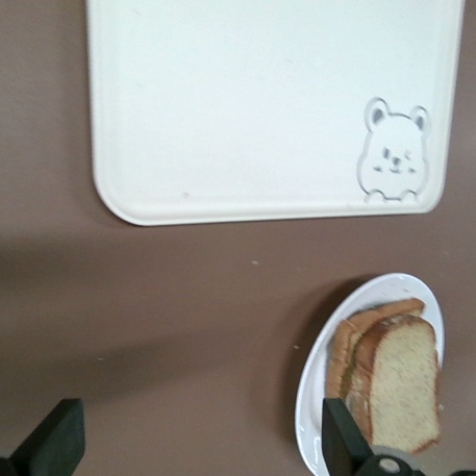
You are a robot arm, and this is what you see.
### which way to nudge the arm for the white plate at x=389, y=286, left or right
Right.

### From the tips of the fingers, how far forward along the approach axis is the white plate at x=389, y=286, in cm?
Approximately 22.8 centimeters.

